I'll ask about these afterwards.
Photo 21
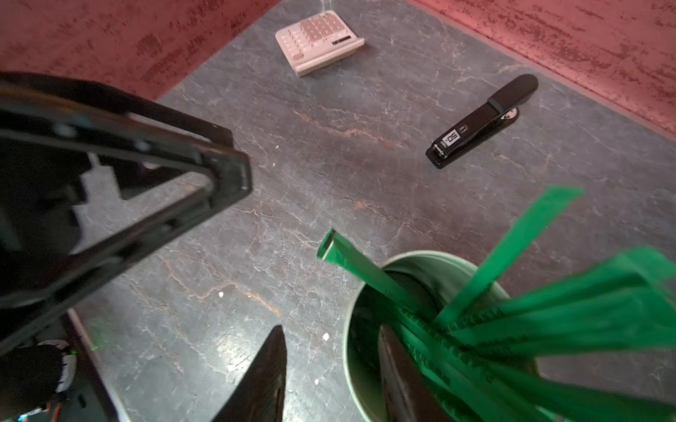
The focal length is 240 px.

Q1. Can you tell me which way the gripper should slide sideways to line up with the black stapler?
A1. Right.

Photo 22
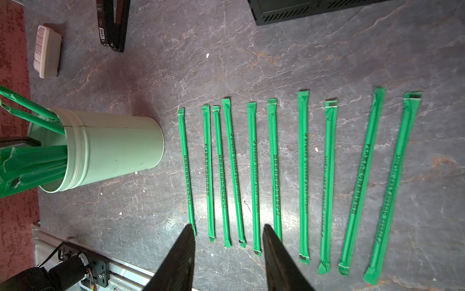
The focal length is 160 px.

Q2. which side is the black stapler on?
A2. Left.

